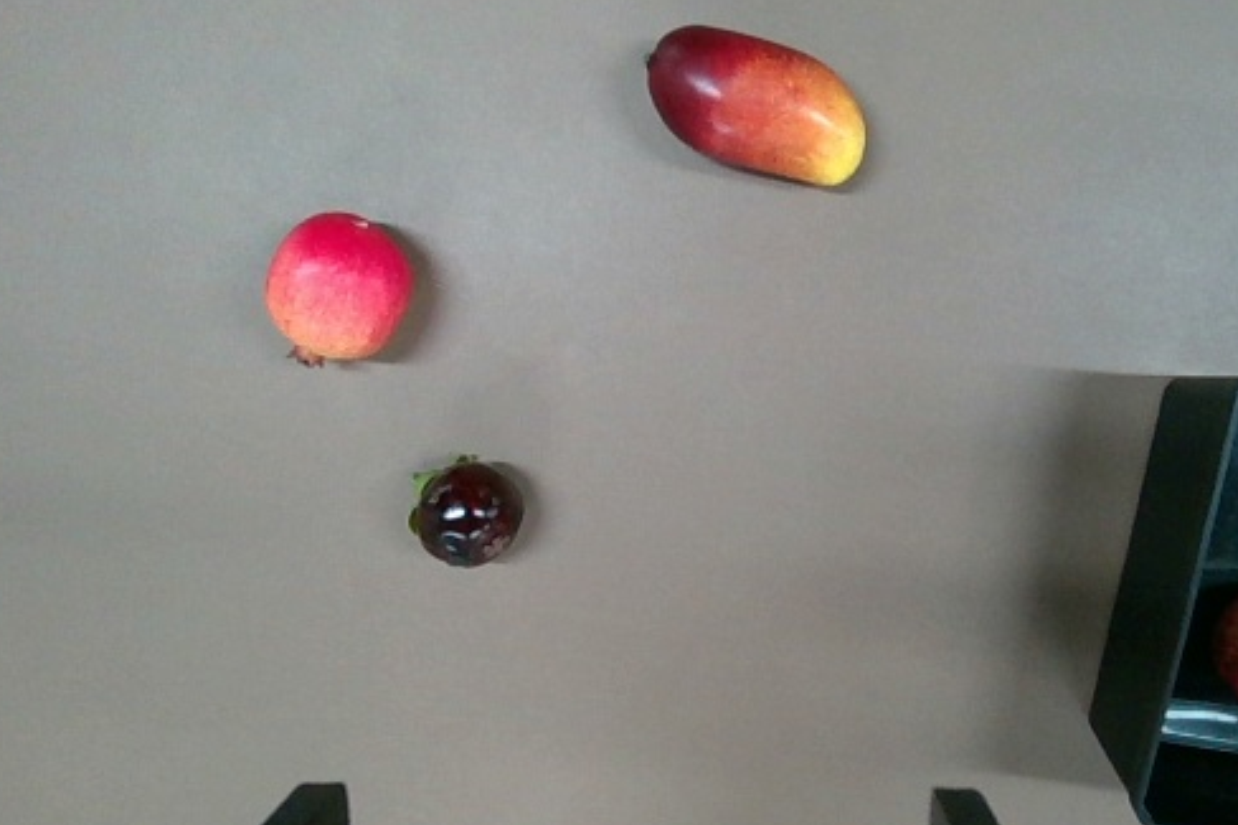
the red-and-yellow mango-shaped fruit at pixel 757,102 camera range - 0.496 m
the pinkish-red round fruit at pixel 341,288 width (real) - 0.076 m
camera range to the box at pixel 1180,582 - 0.497 m
the dark round fruit at pixel 468,514 measured width - 0.058 m
depth at the dark round fruit at pixel 468,514 - 0.548 m
